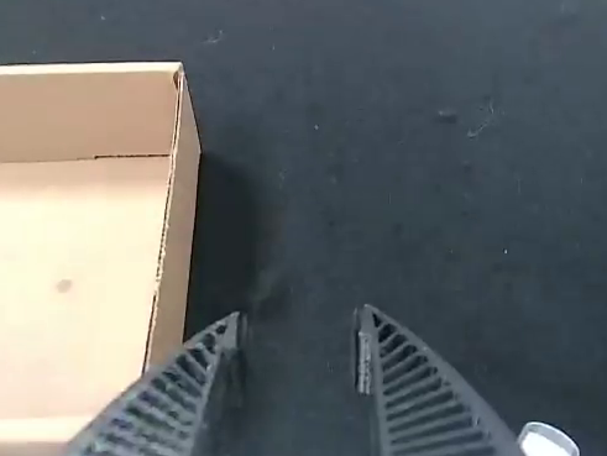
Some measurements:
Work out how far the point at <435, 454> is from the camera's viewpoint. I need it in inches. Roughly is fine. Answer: about 3 in
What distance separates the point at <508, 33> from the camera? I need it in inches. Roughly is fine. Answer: about 12 in
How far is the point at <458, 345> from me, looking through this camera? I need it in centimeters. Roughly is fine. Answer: about 22 cm
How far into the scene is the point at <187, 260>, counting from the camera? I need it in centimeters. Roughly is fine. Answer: about 23 cm
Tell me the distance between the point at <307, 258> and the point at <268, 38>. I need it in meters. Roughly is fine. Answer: about 0.14 m
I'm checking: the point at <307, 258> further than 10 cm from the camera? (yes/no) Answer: yes
